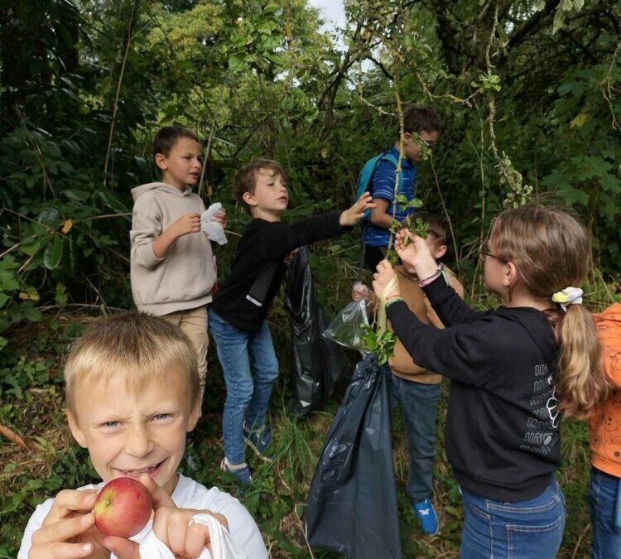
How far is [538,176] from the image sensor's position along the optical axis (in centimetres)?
421

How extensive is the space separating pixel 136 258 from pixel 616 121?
3.30 meters

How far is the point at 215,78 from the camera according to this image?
413cm

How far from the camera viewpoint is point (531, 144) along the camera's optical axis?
14.5ft

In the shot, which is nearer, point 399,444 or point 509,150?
point 399,444

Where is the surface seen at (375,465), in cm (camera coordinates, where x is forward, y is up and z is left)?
(191, -75, -26)

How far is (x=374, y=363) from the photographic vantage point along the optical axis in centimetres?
198

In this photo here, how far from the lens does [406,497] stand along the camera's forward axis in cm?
268

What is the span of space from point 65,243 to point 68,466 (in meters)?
1.33

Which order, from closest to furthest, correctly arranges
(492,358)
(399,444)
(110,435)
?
1. (110,435)
2. (492,358)
3. (399,444)

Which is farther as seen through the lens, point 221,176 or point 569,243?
point 221,176

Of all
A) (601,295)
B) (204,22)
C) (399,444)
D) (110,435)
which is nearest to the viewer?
(110,435)

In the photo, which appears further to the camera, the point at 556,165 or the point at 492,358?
the point at 556,165

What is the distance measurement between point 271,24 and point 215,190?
8.94 ft

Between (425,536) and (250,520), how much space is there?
172 cm

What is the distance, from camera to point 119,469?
1.02 m

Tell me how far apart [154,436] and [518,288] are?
3.97 ft

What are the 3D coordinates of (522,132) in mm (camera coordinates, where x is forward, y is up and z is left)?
(4359, 1346, -1951)

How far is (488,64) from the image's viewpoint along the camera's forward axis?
1.84 meters

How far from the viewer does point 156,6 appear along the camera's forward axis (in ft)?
12.6

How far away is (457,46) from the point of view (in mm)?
4480

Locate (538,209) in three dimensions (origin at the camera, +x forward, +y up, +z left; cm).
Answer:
(156, 23, -75)

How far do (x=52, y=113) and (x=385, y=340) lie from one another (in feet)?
10.6
